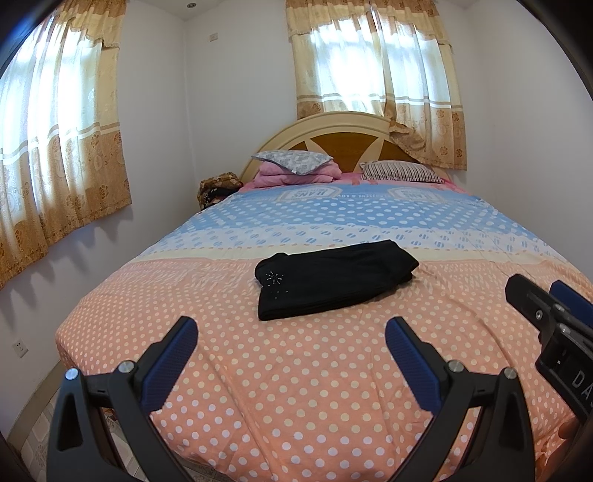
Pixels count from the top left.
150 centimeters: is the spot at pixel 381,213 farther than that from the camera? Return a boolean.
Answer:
false
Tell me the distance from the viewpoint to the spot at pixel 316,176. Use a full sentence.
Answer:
Along the camera's viewing axis, the spot at pixel 316,176 is 142.2 centimeters out.
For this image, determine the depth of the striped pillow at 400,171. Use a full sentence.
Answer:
The depth of the striped pillow at 400,171 is 140.2 centimeters.
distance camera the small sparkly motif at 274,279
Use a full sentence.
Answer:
The range from the camera to the small sparkly motif at 274,279 is 42.1 centimeters.
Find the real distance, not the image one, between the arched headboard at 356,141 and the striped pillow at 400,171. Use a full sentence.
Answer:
Measured in 3D, the distance from the arched headboard at 356,141 to the striped pillow at 400,171 is 47.6 centimeters.
